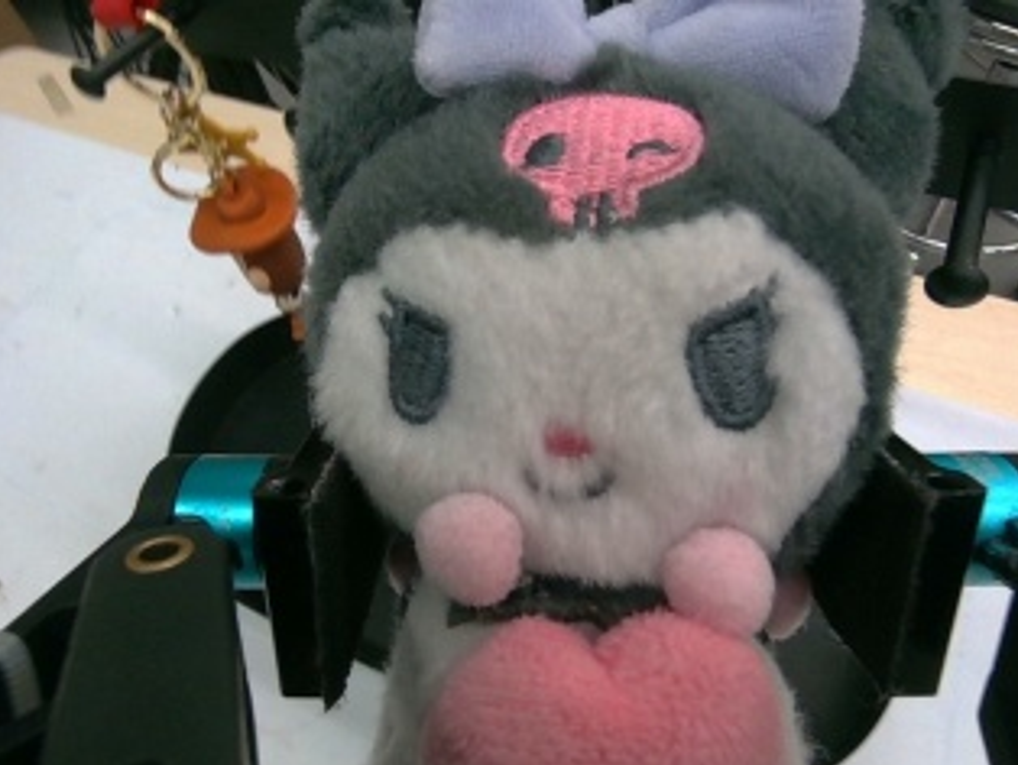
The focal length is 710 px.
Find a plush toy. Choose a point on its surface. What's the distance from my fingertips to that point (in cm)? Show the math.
Where the fingertips would meet: pixel (560, 429), depth ~ 11.2 cm
Plush toy: pixel (614, 186), depth ~ 5.5 cm
Ahead = object depth - fingertip depth = 5.5 - 11.2 = -5.7 cm
Right of the fingertips ~ 0.0 cm
Down from the fingertips ~ -2.2 cm
Total distance = sqrt(ahead**2 + right**2 + down**2) = sqrt((-5.7)**2 + 0.0**2 + (-2.2)**2) = 6.1 cm
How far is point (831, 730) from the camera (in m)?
0.235
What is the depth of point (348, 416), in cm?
6.4
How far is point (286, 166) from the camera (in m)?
0.446
